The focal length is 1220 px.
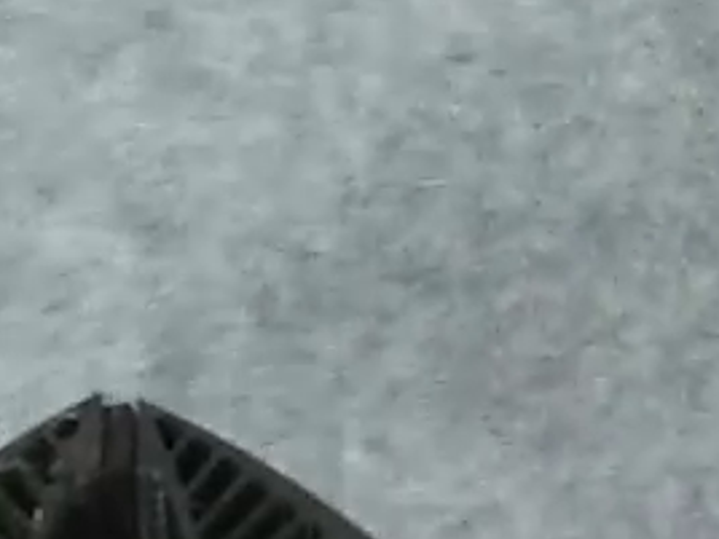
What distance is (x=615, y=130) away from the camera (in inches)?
7.16

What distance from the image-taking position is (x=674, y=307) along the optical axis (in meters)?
0.18

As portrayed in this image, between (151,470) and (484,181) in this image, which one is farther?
(484,181)

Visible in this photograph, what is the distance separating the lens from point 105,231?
173 millimetres

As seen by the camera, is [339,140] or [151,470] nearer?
[151,470]

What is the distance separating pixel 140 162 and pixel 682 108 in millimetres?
79

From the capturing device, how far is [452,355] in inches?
7.15

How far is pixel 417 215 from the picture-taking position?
17.9cm

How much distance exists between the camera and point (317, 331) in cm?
17.8

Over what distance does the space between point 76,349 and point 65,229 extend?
0.02 metres

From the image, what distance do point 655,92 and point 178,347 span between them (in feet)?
0.26

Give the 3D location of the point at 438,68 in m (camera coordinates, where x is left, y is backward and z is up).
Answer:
(-0.011, -0.178, 0.029)

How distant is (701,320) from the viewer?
0.611 feet

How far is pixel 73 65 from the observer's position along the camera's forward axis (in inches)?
6.70

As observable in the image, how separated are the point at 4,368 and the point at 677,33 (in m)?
0.11

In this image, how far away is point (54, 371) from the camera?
174 millimetres

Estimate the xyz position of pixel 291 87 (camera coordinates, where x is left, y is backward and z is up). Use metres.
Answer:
(0.010, -0.175, 0.026)

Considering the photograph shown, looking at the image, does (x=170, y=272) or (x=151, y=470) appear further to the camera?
(x=170, y=272)

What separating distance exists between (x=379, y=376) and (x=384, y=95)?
4.1 centimetres

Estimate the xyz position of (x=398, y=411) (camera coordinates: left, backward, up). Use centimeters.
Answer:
(-0.6, -18.1, -2.1)
